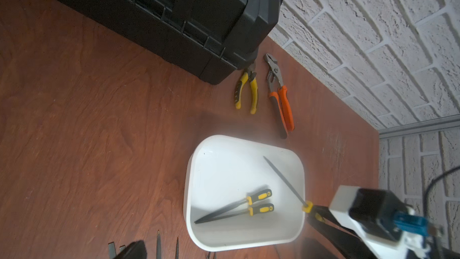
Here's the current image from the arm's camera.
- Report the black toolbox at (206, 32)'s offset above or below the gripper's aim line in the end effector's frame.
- Up by 117 millimeters.
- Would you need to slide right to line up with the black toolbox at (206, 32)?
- nope
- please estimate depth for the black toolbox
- About 227 millimeters.
